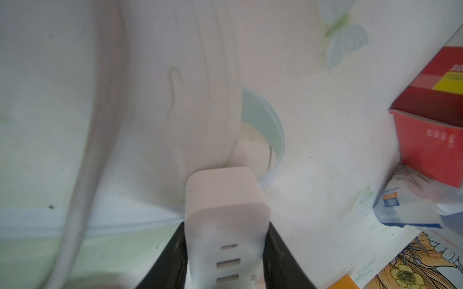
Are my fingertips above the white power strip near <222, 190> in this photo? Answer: No.
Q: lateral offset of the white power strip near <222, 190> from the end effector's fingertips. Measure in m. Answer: 0.002m left.
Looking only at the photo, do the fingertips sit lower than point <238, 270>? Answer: No.
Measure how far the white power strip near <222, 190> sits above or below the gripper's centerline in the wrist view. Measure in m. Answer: 0.034m up.
